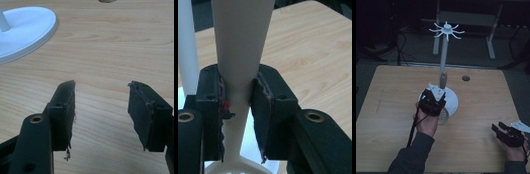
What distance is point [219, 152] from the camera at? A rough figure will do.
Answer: 82 mm.
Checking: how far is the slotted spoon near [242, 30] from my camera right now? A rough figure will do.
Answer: 72 mm.
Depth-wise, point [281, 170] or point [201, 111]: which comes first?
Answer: Point [201, 111].
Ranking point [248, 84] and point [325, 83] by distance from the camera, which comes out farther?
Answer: Point [325, 83].
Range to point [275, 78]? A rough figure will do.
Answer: 96 mm.
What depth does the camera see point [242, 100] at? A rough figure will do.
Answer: 104 mm.
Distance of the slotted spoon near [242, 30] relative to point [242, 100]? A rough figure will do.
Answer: 40 mm.
